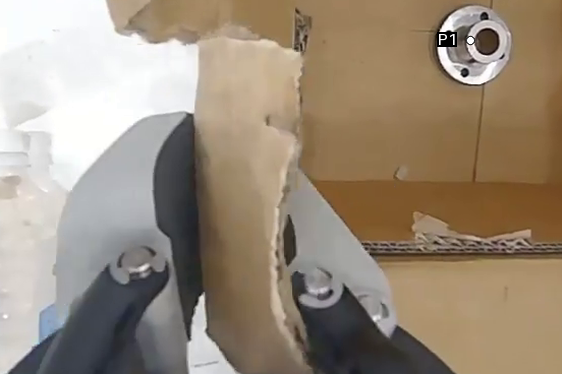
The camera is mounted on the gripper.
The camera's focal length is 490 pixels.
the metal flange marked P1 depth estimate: 13.2 inches.
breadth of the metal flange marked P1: 2.1 inches.
